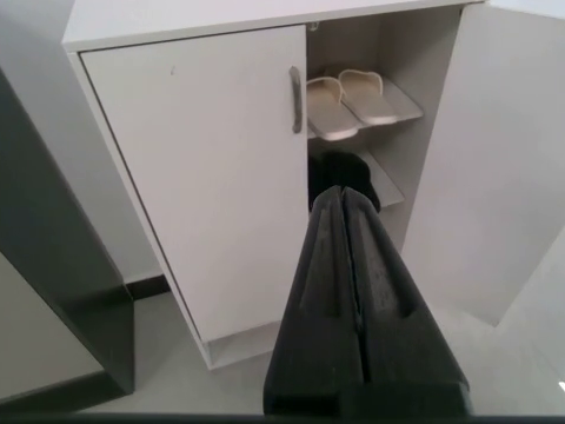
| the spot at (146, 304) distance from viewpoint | 1151 millimetres |
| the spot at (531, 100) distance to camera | 573 millimetres |
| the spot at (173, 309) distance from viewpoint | 1135 millimetres |
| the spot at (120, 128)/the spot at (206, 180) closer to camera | the spot at (120, 128) |
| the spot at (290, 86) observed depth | 537 millimetres |
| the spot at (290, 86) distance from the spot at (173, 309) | 820 millimetres |
